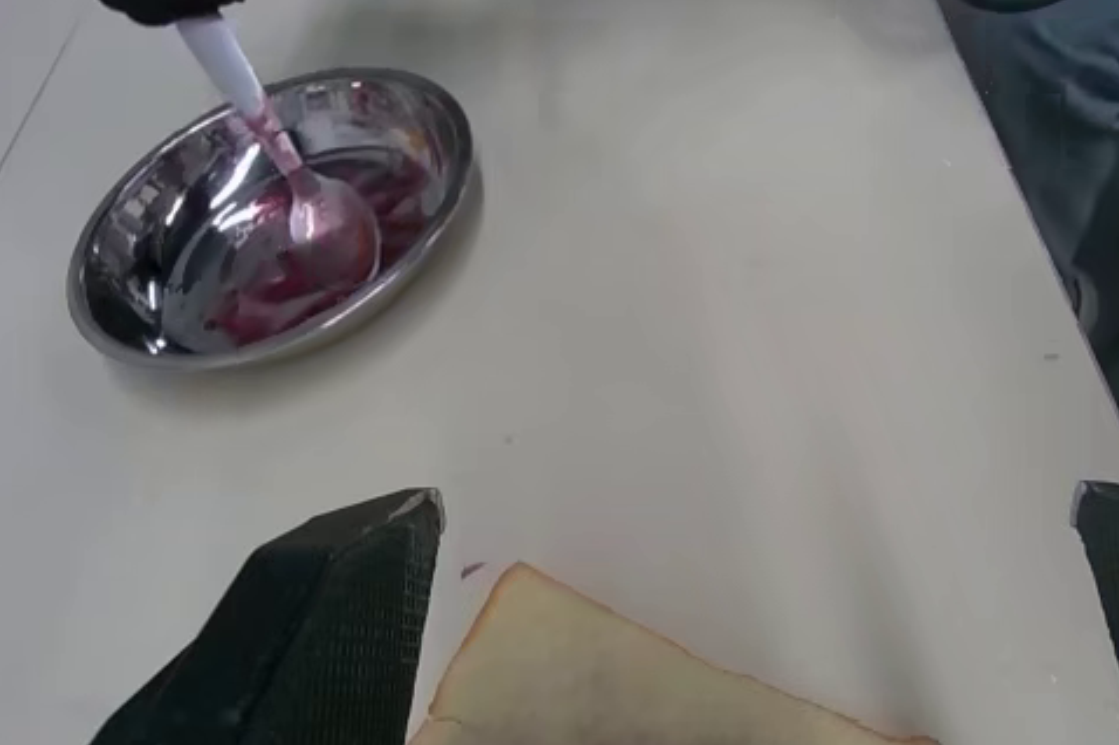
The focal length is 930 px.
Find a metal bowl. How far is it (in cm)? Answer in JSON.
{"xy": [153, 284], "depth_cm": 31.1}
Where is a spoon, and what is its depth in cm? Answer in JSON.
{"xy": [335, 230], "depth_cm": 31.5}
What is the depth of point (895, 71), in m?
0.316
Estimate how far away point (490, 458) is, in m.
0.252
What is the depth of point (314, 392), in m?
0.280
